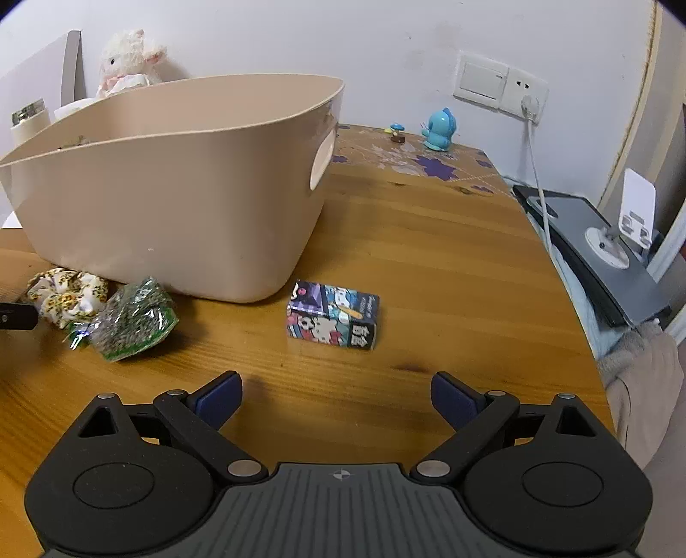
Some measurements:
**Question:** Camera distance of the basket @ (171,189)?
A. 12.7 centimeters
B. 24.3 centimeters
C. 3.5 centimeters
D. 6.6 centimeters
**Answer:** A. 12.7 centimeters

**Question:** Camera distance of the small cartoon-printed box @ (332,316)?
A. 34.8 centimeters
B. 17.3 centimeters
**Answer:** B. 17.3 centimeters

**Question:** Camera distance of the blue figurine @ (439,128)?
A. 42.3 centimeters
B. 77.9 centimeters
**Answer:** A. 42.3 centimeters

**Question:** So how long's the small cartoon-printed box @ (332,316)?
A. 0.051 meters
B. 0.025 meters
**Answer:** A. 0.051 meters

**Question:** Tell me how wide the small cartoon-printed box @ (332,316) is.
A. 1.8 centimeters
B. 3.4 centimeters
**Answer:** B. 3.4 centimeters

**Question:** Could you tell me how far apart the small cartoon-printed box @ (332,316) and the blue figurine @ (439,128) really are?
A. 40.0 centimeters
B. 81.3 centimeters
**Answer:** A. 40.0 centimeters

